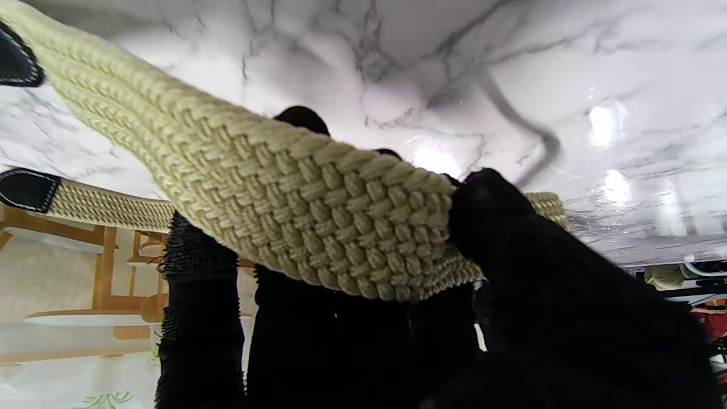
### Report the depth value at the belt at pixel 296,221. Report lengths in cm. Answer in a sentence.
The belt at pixel 296,221 sits 7.9 cm from the camera.

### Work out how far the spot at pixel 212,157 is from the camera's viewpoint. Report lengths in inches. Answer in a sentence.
From the viewpoint of this photo, the spot at pixel 212,157 is 3.2 in away.

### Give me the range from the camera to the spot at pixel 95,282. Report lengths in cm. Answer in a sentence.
Along the camera's viewing axis, the spot at pixel 95,282 is 50.6 cm out.

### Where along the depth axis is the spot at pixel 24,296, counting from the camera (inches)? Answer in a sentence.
The distance from the camera to the spot at pixel 24,296 is 16.8 in.

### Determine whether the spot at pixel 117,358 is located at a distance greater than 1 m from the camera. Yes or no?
no

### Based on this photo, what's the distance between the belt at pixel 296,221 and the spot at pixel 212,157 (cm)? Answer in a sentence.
In the real scene, the belt at pixel 296,221 and the spot at pixel 212,157 are separated by 2.8 cm, point to point.

